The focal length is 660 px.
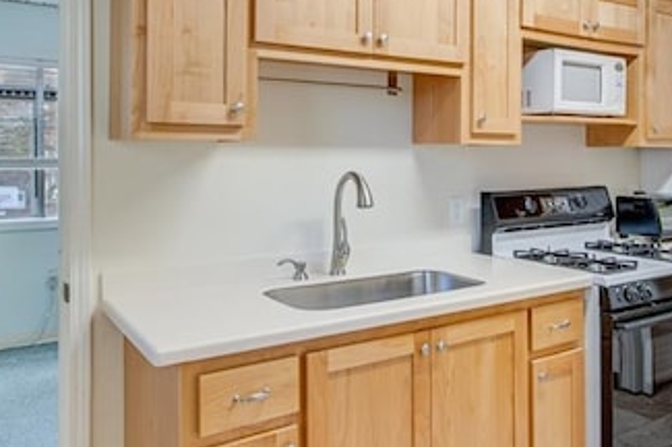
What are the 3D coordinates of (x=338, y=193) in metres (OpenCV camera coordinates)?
(0.01, -0.11, 2.38)

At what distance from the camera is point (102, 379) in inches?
88.0

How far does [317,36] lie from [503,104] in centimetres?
84

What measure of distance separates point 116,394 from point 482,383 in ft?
3.81

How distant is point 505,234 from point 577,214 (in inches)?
18.6

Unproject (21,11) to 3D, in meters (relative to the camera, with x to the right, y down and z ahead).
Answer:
(-2.24, -1.54, 4.85)

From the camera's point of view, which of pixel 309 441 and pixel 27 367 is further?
pixel 27 367

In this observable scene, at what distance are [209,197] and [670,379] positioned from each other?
1799 mm

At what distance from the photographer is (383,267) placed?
8.37 feet

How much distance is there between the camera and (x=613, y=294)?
2.26 m

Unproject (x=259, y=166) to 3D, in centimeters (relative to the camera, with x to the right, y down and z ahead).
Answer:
(-27, -21, 239)

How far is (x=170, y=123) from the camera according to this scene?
6.28ft

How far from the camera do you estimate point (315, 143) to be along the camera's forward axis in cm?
249

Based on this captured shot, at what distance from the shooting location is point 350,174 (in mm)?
2339

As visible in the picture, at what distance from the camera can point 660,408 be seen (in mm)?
2379

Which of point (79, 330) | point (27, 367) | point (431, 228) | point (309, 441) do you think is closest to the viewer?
point (309, 441)

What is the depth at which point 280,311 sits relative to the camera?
191cm

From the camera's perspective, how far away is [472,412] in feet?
6.84

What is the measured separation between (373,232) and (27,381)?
2669 mm

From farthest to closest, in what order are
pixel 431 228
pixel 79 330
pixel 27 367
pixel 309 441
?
pixel 27 367 → pixel 431 228 → pixel 79 330 → pixel 309 441

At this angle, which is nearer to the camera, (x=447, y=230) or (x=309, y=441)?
(x=309, y=441)

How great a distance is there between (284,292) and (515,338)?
771mm
